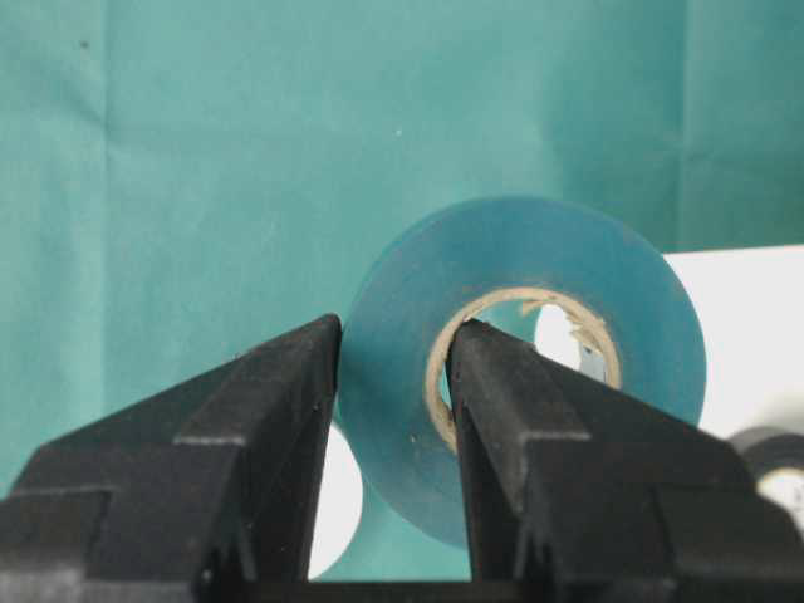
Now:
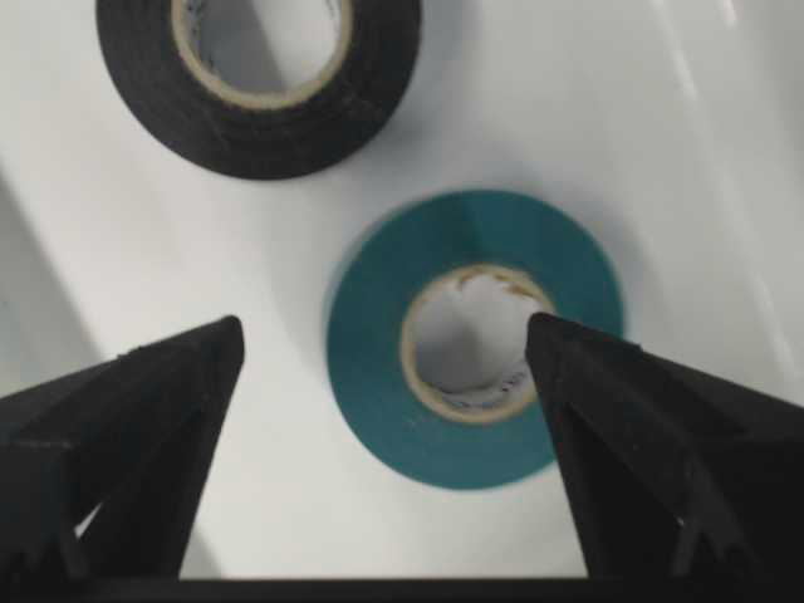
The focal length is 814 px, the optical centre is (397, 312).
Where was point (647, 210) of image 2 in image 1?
out of view
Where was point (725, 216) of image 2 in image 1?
out of view
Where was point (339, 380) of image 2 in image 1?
out of view
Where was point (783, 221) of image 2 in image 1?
out of view
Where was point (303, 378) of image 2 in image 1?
out of view
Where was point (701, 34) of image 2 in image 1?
out of view
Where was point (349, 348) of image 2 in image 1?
out of view
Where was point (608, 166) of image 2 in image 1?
out of view
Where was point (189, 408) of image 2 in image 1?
on the gripper
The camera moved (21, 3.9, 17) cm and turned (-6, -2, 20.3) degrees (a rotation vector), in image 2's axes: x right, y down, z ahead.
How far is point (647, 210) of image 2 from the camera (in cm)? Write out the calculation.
In image 1: out of view, so can't triangulate
Depth by eye ≈ 20.8 cm
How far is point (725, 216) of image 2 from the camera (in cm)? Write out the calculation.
In image 1: out of view, so can't triangulate
Depth by eye ≈ 21.1 cm
